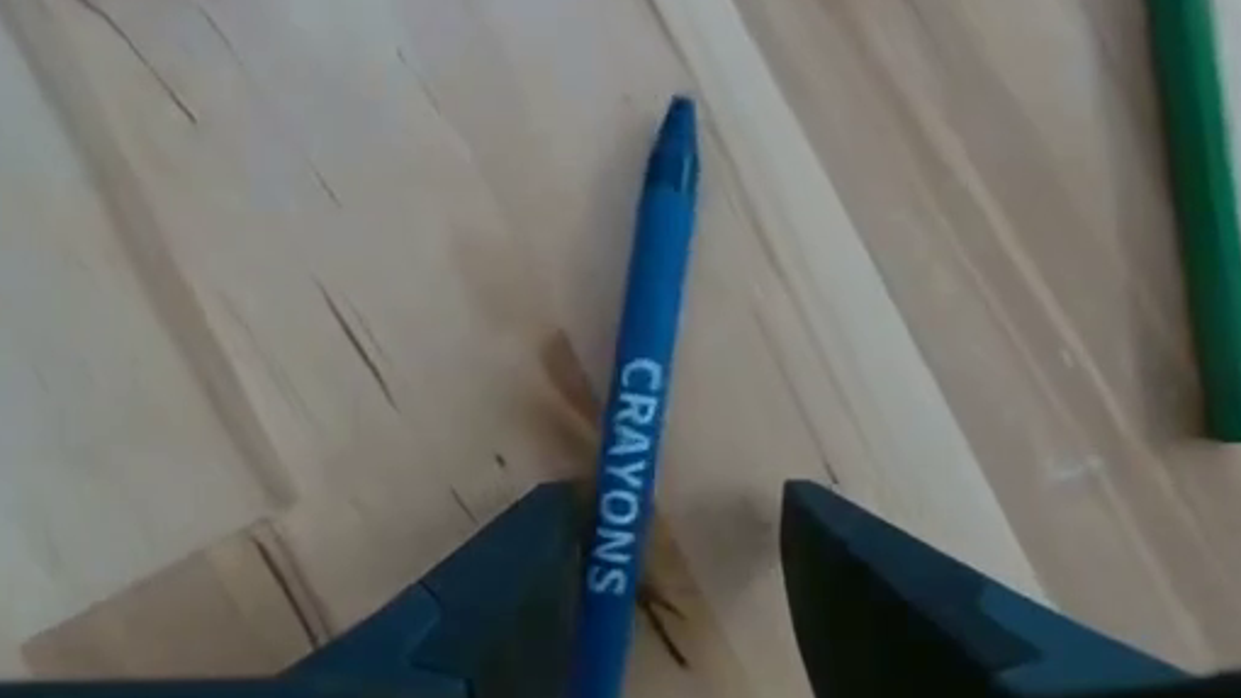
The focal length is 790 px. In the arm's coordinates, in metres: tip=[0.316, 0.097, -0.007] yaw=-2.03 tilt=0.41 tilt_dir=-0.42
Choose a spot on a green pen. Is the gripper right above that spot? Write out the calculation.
Green pen: at (1198, 183)
Where the gripper would land: (687, 510)
Offset right in the picture ≈ 0.074 m
Offset up in the picture ≈ 0.047 m
Picture right, in the arm's axes = (cos(yaw), sin(yaw)) = (cos(-2.03), sin(-2.03)) = (-0.443, -0.896)
Picture up, in the arm's axes = (-sin(yaw), cos(yaw)) = (0.896, -0.443)
Move = offset right × picture right + offset up × picture up = 0.074 × (-0.443, -0.896) + 0.047 × (0.896, -0.443) = (0.009, -0.087) m
New position = tip + move = (0.316, 0.097) + (0.009, -0.087) = (0.325, 0.010) m
Distance to move = √(0.009² + (-0.087)²) = 0.087 m
Lined up (within 0.02 m)? 0.087 ≥ 0.02, so no
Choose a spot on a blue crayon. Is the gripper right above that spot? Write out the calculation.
Blue crayon: at (624, 426)
Where the gripper would land: (687, 510)
Offset right in the picture ≈ -0.009 m
Offset up in the picture ≈ 0.011 m
Picture right, in the arm's axes = (cos(yaw), sin(yaw)) = (cos(-2.03), sin(-2.03)) = (-0.443, -0.896)
Picture up, in the arm's axes = (-sin(yaw), cos(yaw)) = (0.896, -0.443)
Move = offset right × picture right + offset up × picture up = -0.009 × (-0.443, -0.896) + 0.011 × (0.896, -0.443) = (0.014, 0.003) m
New position = tip + move = (0.316, 0.097) + (0.014, 0.003) = (0.330, 0.100) m
Distance to move = √(0.014² + 0.003²) = 0.014 m
Lined up (within 0.02 m)? 0.014 < 0.02, so yes
